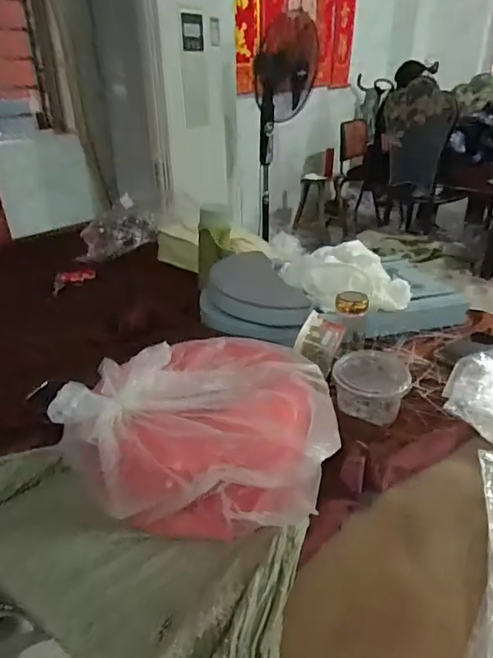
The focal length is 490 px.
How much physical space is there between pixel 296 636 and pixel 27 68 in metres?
2.142

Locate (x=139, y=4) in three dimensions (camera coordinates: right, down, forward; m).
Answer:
(-0.352, -1.062, 1.619)

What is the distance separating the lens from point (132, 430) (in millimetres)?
524

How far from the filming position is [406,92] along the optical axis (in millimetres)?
2340

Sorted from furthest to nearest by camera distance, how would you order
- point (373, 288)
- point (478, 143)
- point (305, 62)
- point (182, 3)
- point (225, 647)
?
point (478, 143) > point (305, 62) > point (182, 3) > point (373, 288) > point (225, 647)

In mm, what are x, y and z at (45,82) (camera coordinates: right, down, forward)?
(-792, -971, 1953)

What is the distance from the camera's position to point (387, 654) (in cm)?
46.8

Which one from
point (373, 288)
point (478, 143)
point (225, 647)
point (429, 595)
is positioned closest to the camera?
point (225, 647)

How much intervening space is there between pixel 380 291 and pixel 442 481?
39.5cm

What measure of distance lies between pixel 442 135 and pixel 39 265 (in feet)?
6.486

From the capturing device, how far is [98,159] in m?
2.019

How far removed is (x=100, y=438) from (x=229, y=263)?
0.557m

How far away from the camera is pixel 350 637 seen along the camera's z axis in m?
0.479

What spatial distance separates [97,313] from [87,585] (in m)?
0.836

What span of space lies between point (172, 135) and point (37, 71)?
0.640m

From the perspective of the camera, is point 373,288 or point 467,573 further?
point 373,288

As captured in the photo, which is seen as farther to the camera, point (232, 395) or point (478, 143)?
point (478, 143)

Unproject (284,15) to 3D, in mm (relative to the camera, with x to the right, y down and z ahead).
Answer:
(190, -1564, 2464)

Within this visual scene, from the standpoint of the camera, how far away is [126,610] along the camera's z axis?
0.491 m

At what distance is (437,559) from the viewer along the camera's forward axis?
1.769 feet

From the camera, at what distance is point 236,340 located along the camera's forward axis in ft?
2.359

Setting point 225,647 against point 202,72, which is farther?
point 202,72

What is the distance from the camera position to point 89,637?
470 mm
